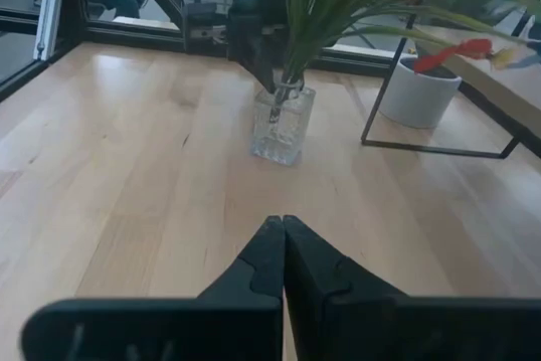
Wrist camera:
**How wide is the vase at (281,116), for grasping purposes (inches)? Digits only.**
2.3

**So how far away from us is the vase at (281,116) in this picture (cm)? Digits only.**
34.5

